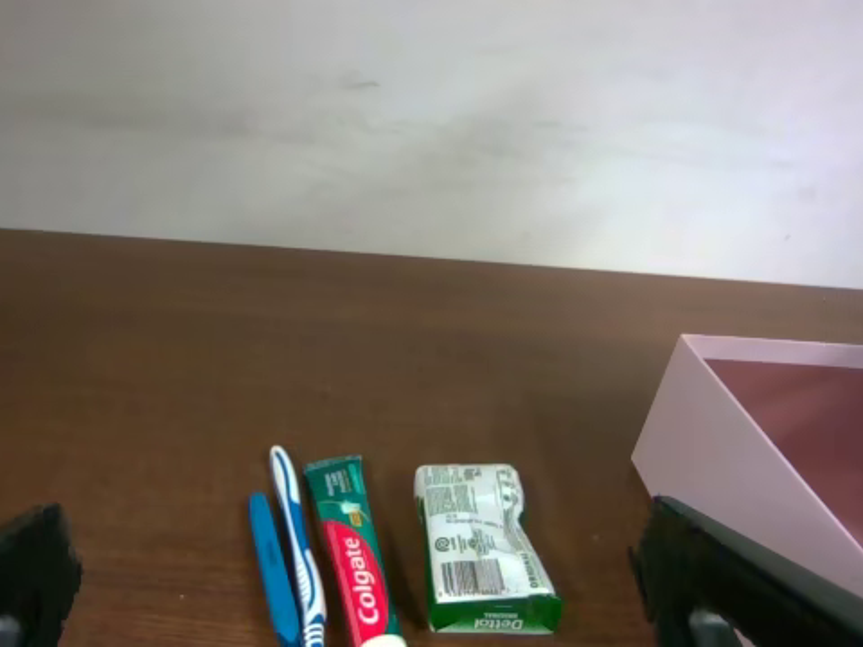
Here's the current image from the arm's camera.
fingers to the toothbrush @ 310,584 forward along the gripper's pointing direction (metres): 0.11
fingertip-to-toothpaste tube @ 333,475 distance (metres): 0.24
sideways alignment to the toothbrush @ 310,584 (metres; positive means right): -0.02
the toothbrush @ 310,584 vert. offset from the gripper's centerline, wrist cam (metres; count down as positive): 0.15
